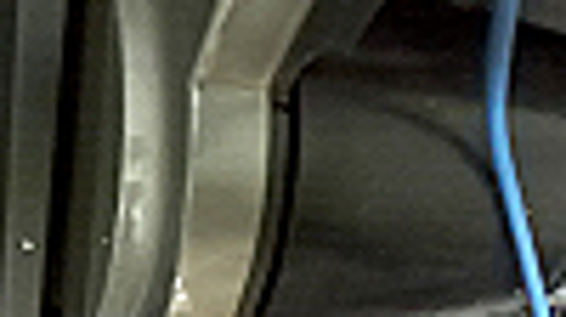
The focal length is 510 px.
> Point [416, 263] — depth?
4.9 inches
> How far away does point [172, 53] sit from the point where this was shot?
3.8 inches
> How far does the camera sit from point [500, 150]?
5.0 inches
> quick check: point [280, 229] or point [404, 31] closer to cam?
Point [280, 229]
> How far is point [404, 31] located from point [416, 263]?
2.2 inches
> Give me the range from the camera to point [189, 246].
3.7 inches
> For the log: distance between point [178, 195] and point [172, 53]?
1.0 inches
